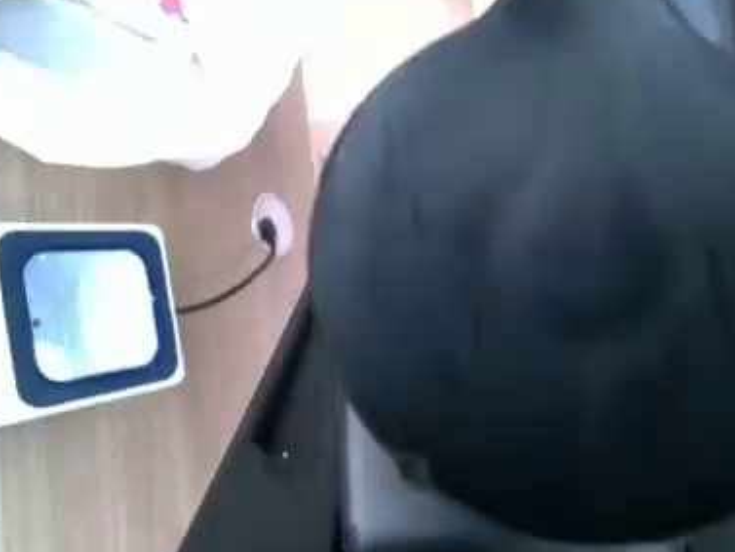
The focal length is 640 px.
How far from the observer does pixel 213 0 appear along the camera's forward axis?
45.7 cm

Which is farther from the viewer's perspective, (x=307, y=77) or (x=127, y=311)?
(x=307, y=77)

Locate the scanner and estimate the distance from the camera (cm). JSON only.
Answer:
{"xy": [38, 324], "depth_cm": 31.1}

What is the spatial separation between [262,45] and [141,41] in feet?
0.26

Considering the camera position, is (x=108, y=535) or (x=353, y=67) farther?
(x=353, y=67)

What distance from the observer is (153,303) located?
0.37m

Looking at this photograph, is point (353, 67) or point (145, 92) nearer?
point (145, 92)

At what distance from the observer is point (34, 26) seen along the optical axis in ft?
1.32

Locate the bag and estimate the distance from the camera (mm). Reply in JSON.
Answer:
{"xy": [77, 41], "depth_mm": 417}

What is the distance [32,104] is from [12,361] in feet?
0.46

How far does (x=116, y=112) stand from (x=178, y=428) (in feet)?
0.70

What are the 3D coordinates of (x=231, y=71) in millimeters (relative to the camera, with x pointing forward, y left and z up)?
(431, 89, 136)

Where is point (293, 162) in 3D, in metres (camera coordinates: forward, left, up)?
(0.639, 0.071, 0.112)

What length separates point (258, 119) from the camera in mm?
515

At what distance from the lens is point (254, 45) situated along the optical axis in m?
0.44

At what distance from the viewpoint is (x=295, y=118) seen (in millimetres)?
654

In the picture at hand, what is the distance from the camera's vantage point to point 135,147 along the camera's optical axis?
393 mm

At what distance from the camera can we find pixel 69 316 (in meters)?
0.33

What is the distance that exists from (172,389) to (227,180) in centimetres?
18.7
